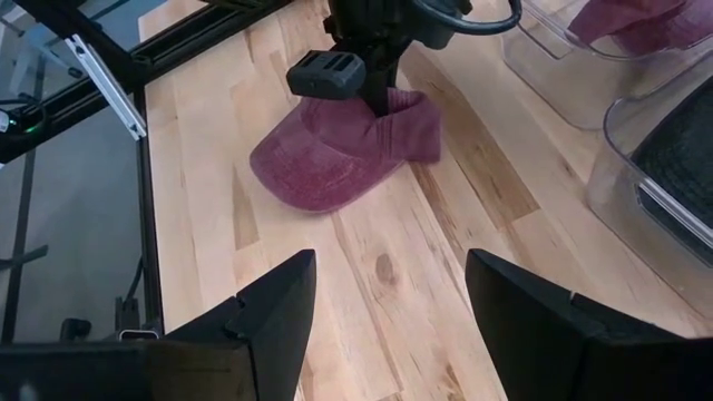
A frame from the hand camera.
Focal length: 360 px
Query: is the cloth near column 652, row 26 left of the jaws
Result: No
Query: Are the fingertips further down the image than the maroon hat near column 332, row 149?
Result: Yes.
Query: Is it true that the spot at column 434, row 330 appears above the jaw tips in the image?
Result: No.
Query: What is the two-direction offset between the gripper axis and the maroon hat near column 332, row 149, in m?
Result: The in-plane displacement from the gripper axis to the maroon hat near column 332, row 149 amounts to 0.042 m left and 0.023 m down.
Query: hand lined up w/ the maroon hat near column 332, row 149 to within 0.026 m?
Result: No
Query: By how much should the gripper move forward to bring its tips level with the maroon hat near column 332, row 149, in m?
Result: Only counting the approach direction, the maroon hat near column 332, row 149 is forward of the fingertip plane by 0.262 m.
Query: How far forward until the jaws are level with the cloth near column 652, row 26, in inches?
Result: Along the tool axis, the cloth near column 652, row 26 sits beyond the tool tip by 7.9 in.
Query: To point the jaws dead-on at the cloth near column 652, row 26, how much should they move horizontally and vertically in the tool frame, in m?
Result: To center the cloth near column 652, row 26 on the tool axis, the gripper moves 0.205 m right and 0.085 m up.
